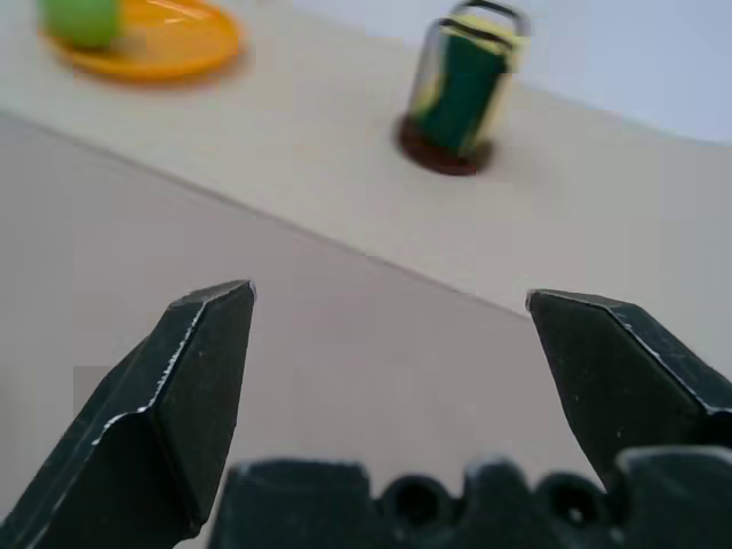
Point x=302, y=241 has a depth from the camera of 13 inches.
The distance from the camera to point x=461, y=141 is 17 inches.
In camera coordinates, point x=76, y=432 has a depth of 2 inches.
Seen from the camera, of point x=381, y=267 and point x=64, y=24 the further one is point x=64, y=24.
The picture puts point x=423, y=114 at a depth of 17 inches.
